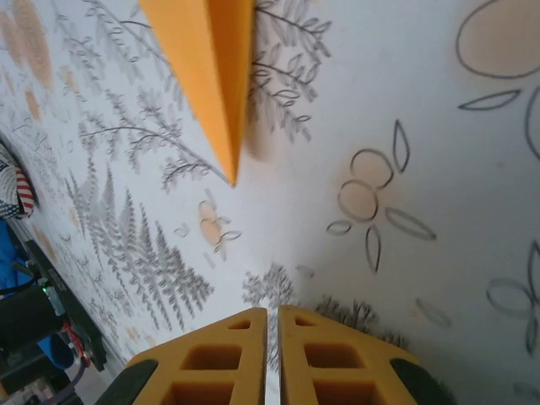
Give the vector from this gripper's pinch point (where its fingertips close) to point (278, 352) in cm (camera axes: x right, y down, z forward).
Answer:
(0.2, 1.7, 1.8)

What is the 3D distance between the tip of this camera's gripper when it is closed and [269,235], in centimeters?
2.5

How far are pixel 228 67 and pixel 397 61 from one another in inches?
1.38

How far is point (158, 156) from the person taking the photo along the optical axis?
124 mm

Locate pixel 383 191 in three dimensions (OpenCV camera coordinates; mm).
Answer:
(22, -2, 66)

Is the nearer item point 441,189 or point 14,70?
point 441,189

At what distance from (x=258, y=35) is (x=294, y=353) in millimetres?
69

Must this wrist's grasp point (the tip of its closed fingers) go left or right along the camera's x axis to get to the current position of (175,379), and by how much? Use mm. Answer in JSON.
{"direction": "left", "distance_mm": 18}

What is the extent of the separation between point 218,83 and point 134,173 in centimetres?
8.7

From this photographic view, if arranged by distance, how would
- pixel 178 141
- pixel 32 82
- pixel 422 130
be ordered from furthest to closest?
pixel 32 82 > pixel 178 141 > pixel 422 130

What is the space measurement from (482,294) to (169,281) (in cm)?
13.4

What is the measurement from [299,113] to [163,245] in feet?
0.33

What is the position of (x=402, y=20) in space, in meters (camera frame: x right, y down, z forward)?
(0.021, -0.029, 0.054)

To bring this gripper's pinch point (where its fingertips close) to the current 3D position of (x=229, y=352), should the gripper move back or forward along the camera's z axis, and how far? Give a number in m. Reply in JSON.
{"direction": "back", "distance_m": 0.022}

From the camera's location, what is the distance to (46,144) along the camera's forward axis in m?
0.23

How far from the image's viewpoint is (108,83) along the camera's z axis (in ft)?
0.43

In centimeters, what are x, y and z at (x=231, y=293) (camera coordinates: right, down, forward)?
(-1.4, 3.4, 12.2)

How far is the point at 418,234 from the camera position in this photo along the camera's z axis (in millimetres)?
64

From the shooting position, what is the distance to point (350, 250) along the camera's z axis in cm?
7.7

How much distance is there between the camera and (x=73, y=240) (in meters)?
0.27

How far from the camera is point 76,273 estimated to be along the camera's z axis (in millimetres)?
311

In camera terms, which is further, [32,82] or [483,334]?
[32,82]

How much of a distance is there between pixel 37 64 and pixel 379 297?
211 millimetres

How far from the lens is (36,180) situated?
11.40 inches

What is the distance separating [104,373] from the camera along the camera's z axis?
0.39 meters

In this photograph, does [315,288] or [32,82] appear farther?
[32,82]

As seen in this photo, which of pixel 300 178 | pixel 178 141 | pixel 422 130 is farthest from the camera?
pixel 178 141
